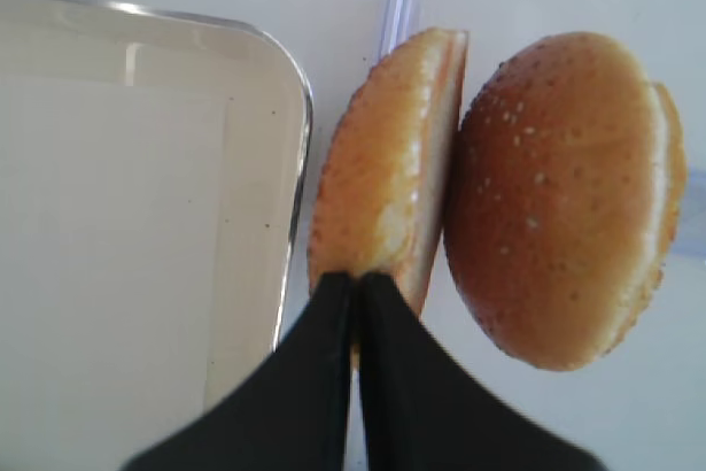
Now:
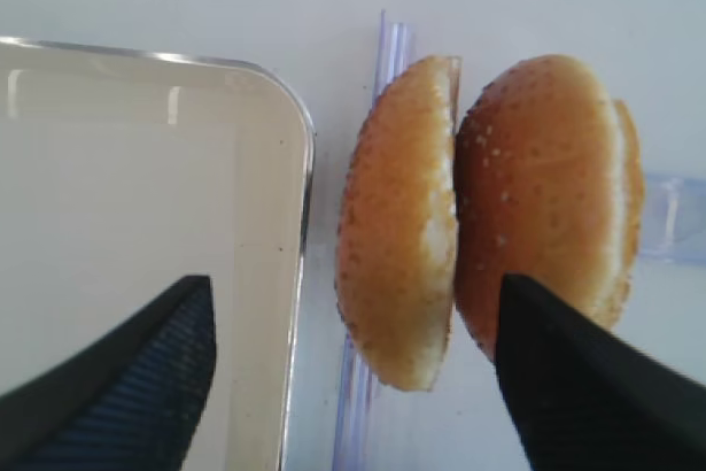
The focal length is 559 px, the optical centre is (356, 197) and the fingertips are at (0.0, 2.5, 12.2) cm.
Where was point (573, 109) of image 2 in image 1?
[617, 89]
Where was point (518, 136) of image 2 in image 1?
[555, 114]
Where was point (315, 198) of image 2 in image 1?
[308, 174]
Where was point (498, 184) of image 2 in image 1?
[532, 164]
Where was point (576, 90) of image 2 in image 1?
[620, 69]
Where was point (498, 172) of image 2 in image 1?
[532, 152]
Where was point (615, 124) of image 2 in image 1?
[658, 107]
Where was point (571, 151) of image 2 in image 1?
[615, 132]
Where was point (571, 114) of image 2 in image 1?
[615, 94]
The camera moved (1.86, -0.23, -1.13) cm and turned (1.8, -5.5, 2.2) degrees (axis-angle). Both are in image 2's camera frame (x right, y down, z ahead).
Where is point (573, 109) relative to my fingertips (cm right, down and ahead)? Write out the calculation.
Same point in image 1: (617, 89)
Lens distortion: small
Without the rotation = (617, 89) rotated by (-1.8, 5.5, -2.2) degrees = (679, 91)
Disparity in x = 679 - 573 = 106 px
Pixels from centre = 679 - 356 = 323 px
Depth = (focal length * move right - pixels from centre * move ahead) / disparity = (559 * 1.86 - 323 * (-1.13)) / 106 = (1039.74 - (-364.99)) / 106 = 1404.73 / 106 = 13.3 cm
Right of the camera = (x - centre x) * depth / focal length = (573 - 356) * 13.3 / 559 = 5.2 cm
Down from the camera = (y - centre y) * depth / focal length = (109 - 197) * 13.3 / 559 = -2.1 cm
From the fingertips = (right, down, depth) - fingertips = (5.2, -2.1, 13.3) - (0.0, 2.5, 12.2) = (5.2, -4.6, 1.1) cm
Between the fingers? no
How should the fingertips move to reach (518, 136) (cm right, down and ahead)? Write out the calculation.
Same point in image 1: (555, 114)
Lens distortion: small
Without the rotation = (555, 114) rotated by (-1.8, 5.5, -2.2) degrees = (614, 120)
Disparity in x = 614 - 518 = 96 px
Pixels from centre = 614 - 356 = 258 px
Depth = (focal length * move right - pixels from centre * move ahead) / disparity = (559 * 1.86 - 258 * (-1.13)) / 96 = (1039.74 - (-291.54)) / 96 = 1331.28 / 96 = 13.9 cm
Right of the camera = (x - centre x) * depth / focal length = (518 - 356) * 13.9 / 559 = 4.0 cm
Down from the camera = (y - centre y) * depth / focal length = (136 - 197) * 13.9 / 559 = -1.5 cm
From the fingertips = (right, down, depth) - fingertips = (4.0, -1.5, 13.9) - (0.0, 2.5, 12.2) = (4.0, -4.0, 1.7) cm
Between the fingers? no
